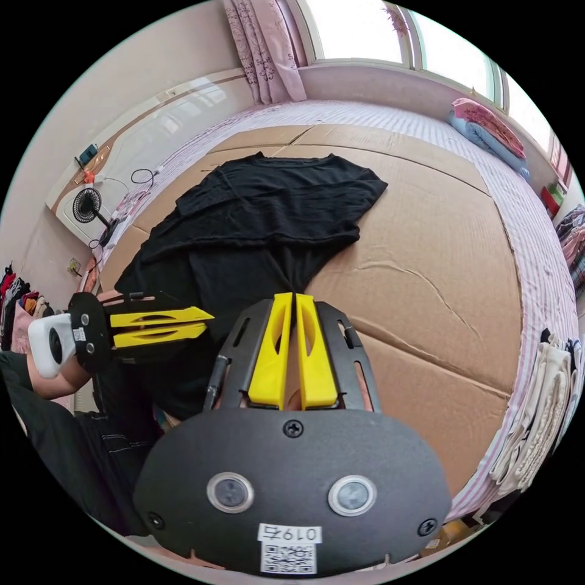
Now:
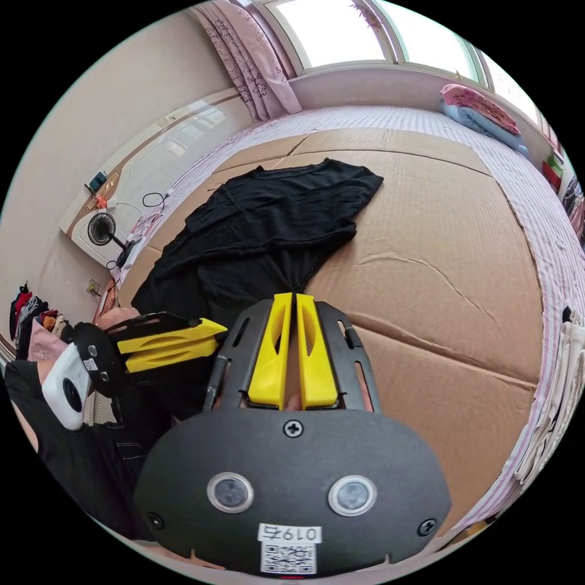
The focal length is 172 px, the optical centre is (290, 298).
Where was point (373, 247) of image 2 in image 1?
[373, 254]
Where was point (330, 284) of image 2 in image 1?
[330, 286]
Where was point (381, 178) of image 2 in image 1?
[386, 184]
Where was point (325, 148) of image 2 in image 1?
[328, 143]
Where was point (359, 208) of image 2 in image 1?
[363, 212]
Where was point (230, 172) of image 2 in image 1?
[227, 154]
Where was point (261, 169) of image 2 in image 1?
[260, 155]
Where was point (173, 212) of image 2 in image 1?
[162, 191]
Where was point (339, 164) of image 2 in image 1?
[344, 162]
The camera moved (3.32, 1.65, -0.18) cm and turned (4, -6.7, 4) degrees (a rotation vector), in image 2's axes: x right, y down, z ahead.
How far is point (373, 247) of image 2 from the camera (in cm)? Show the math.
In image 1: (373, 254)
Lens distortion: too large to triangulate
Estimated depth ≈ 27.4 cm
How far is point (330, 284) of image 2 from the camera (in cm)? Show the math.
In image 1: (330, 286)
Lens distortion: small
Without the rotation = (330, 286) rotated by (-4, 6.7, -4) degrees = (351, 294)
Parallax in x = 351 - 330 = 21 px
Pixels from centre = 351 - 290 = 61 px
Depth = (focal length * move right - pixels from centre * move ahead) / parallax = (172 * 3.32 - 61 * (-0.18)) / 21 = (571.04 - (-10.98)) / 21 = 582.02 / 21 = 27.7 cm
